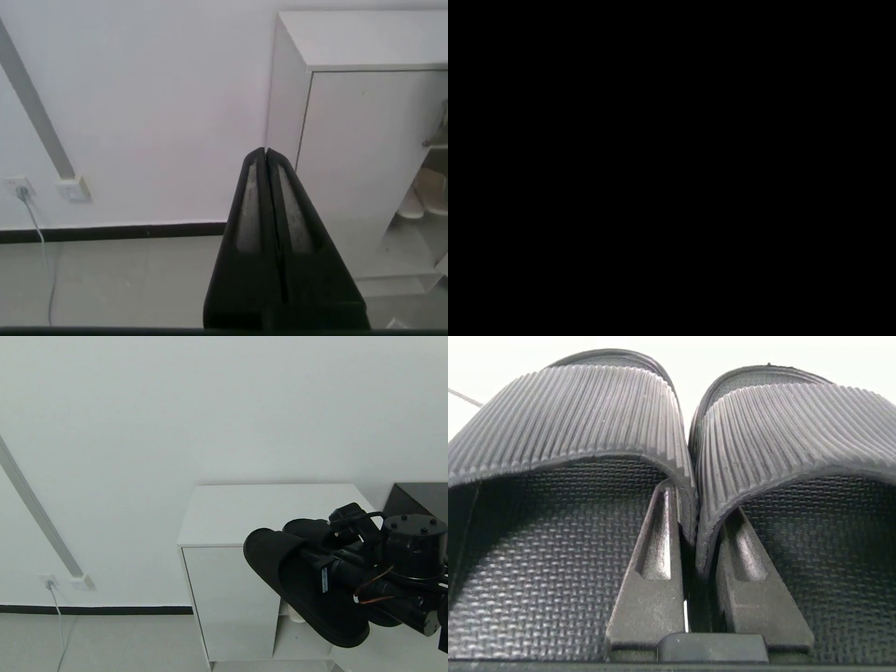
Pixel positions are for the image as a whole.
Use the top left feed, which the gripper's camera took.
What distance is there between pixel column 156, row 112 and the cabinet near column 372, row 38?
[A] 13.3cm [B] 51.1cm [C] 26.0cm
[B]

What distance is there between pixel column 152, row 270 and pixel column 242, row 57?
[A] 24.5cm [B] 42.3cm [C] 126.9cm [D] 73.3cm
[D]

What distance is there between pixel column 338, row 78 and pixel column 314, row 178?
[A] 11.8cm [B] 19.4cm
[B]

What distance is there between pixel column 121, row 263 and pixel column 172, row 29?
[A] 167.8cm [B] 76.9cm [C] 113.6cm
[B]

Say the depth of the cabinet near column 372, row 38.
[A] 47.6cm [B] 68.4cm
[A]

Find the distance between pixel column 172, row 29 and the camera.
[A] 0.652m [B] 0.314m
[A]

